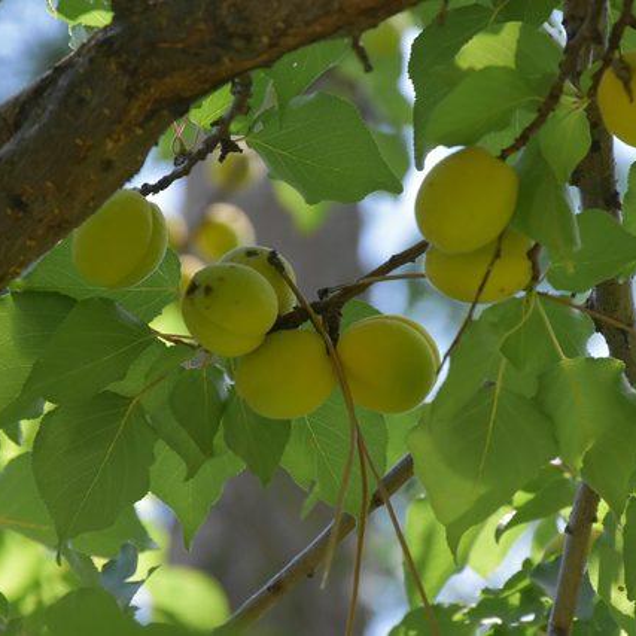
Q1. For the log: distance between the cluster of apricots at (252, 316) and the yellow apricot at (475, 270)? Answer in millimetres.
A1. About 90 mm, straight-line.

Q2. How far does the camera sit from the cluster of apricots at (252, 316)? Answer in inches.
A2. 26.1 in.

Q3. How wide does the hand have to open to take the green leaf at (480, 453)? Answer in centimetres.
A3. The green leaf at (480, 453): about 5.4 cm.

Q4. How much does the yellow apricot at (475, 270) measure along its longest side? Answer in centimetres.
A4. Best guess, 3.8 cm.

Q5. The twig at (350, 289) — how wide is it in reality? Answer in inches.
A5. Roughly 0.2 in.

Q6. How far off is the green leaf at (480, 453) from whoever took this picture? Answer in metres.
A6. 0.654 m, roughly.

